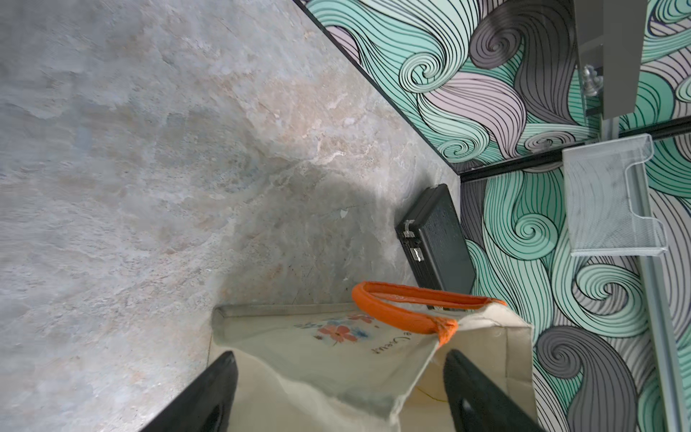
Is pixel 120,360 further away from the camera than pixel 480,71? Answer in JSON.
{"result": false}
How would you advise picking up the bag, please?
Please grip it by the orange handle and lift it gently, since its soft sides may fold.
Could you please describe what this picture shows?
A cream bag with an orange handle and a floral print is near the gripper, with a black case on a marbled grey-beige surface behind it and panels of swirling green, pink and grey patterns to the right.
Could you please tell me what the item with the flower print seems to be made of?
Fabric, possibly canvas.
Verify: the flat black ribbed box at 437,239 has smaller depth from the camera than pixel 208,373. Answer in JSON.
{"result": false}
